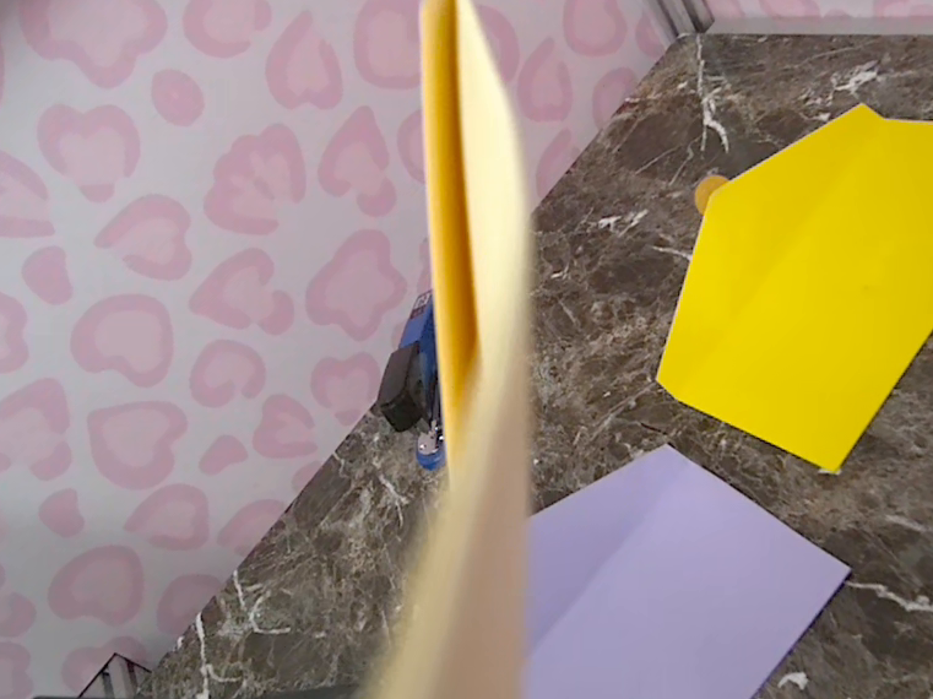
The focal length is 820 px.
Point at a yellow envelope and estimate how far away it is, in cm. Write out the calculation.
Location: (845, 242)
Edge pixels: (717, 417), (919, 121)
Size in pixels = √((919 - 717)² + (417 - 121)²) = 358 px
Actual size ≈ 21.2 cm
Distance = focal length · actual size / size in pixels = 820 · 21.2 / 358 = 48.6 cm
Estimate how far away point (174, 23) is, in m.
0.573
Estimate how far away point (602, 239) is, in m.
0.623
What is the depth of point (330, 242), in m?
0.677
